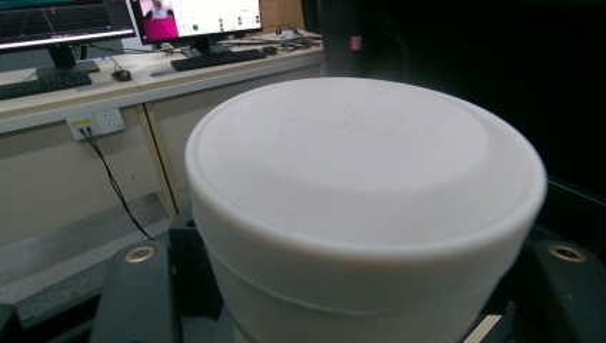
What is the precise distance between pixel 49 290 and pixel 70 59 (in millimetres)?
1168

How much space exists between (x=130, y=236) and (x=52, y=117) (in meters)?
0.634

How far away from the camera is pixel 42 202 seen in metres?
1.366

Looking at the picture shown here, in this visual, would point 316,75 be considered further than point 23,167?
Yes

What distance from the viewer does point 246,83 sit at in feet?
5.633

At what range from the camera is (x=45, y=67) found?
5.383 feet

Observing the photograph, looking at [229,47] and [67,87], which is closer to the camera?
[67,87]

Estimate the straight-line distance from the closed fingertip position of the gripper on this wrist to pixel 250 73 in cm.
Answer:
170.2

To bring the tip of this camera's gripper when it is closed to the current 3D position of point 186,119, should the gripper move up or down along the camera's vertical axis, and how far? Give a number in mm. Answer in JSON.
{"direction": "up", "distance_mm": 273}

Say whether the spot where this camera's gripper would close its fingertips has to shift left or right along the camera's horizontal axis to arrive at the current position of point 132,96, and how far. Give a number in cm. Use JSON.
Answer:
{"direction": "left", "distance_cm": 77.9}

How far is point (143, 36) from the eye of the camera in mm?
1754

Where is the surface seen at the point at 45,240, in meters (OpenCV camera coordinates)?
(-1.252, 0.341, 1.498)

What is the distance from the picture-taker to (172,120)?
5.091 feet

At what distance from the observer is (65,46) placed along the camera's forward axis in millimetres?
1583

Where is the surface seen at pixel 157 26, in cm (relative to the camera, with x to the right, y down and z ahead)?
(-82.5, -83.1, 176.5)

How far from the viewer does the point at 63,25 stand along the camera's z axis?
163.2cm

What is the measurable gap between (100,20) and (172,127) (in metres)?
0.789

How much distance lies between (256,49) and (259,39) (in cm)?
35.1

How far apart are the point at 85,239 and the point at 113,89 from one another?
74.9 cm

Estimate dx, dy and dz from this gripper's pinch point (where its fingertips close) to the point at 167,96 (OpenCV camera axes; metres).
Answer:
(-0.654, -0.366, 1.372)

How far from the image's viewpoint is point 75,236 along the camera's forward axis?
152.6cm

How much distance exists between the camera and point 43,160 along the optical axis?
131.0 centimetres

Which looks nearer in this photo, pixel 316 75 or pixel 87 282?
pixel 87 282

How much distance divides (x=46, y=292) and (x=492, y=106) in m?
1.927

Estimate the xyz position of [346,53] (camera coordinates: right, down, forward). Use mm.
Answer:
(220, -573, 1506)
